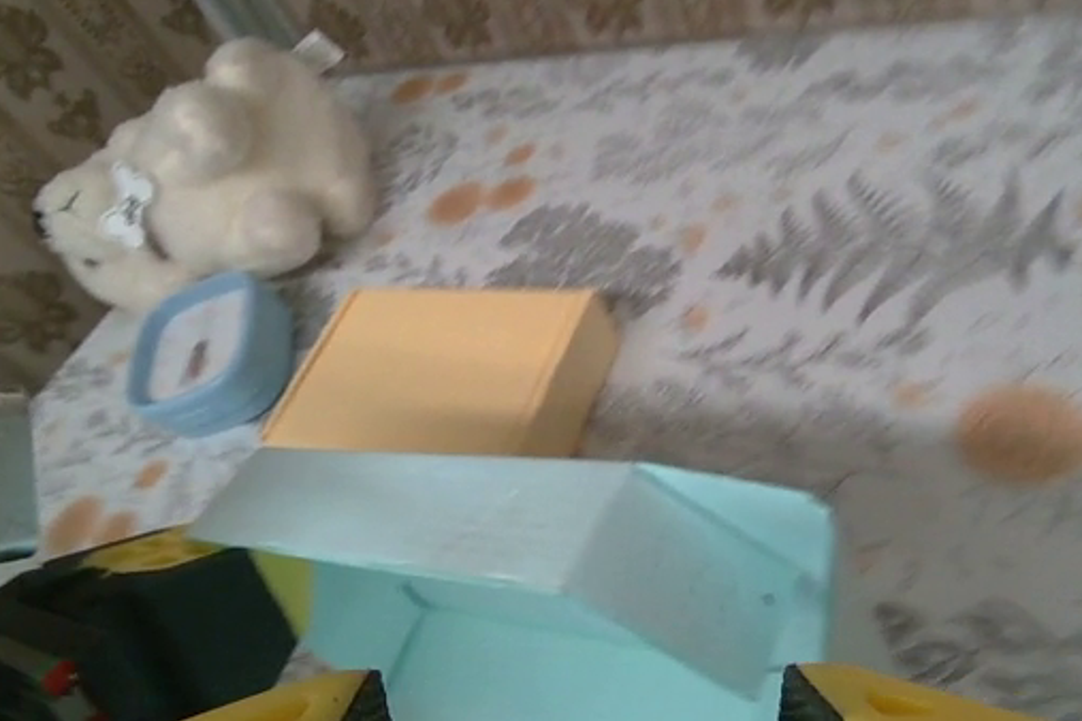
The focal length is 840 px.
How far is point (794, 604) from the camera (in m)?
0.200
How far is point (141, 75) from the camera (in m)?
0.695
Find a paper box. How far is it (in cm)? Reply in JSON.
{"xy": [534, 681], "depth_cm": 28.7}
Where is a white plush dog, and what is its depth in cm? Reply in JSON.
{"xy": [244, 163], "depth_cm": 49.6}
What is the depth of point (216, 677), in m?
0.229
